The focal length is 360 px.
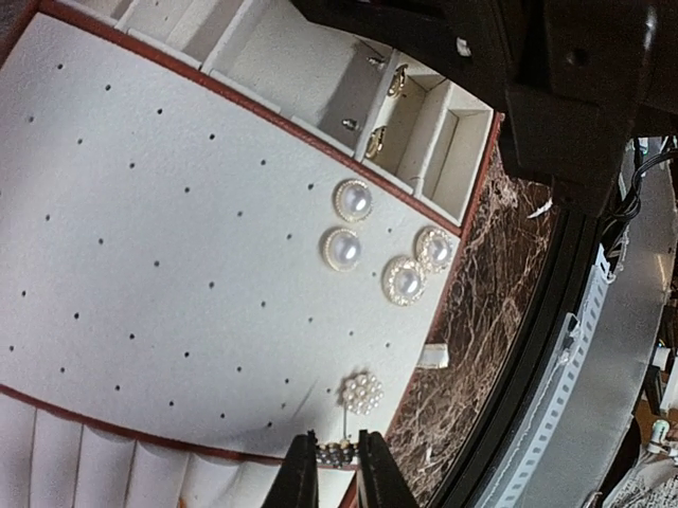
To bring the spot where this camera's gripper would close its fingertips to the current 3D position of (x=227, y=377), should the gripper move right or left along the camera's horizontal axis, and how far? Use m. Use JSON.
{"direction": "left", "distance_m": 0.029}

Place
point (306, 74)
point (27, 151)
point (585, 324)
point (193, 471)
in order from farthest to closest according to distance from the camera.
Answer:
point (585, 324) > point (306, 74) > point (193, 471) > point (27, 151)

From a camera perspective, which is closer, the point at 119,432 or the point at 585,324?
the point at 119,432

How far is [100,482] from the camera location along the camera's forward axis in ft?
0.24

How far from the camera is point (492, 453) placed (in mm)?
196

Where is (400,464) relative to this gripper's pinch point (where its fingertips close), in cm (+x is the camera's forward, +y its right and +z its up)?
(6.3, 3.2, -4.8)

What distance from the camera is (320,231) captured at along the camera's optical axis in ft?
0.32

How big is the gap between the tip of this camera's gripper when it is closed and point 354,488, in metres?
0.03

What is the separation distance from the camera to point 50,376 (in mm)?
66

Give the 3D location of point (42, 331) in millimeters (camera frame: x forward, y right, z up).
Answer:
(65, -67, -18)

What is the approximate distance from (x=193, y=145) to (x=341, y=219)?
0.04 meters

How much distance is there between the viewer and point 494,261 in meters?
0.17

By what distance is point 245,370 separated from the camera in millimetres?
91

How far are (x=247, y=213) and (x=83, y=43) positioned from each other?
61mm

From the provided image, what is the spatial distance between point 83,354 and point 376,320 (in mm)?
82

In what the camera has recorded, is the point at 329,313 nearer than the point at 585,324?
Yes

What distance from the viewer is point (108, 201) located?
71mm

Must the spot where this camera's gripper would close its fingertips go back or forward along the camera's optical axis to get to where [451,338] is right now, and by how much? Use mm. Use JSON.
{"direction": "forward", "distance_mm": 69}

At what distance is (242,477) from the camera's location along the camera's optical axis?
9.1 cm

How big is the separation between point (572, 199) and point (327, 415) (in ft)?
0.29

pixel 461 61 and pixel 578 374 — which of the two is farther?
pixel 578 374

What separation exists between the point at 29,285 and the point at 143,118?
47mm

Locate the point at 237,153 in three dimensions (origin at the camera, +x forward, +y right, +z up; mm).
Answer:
(85, -23, 25)

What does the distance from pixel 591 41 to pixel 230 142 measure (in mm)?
77

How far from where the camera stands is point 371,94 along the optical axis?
12.4 centimetres

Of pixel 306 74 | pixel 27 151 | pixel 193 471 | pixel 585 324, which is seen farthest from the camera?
pixel 585 324

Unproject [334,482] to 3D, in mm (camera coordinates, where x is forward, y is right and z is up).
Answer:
(67, 1, -48)
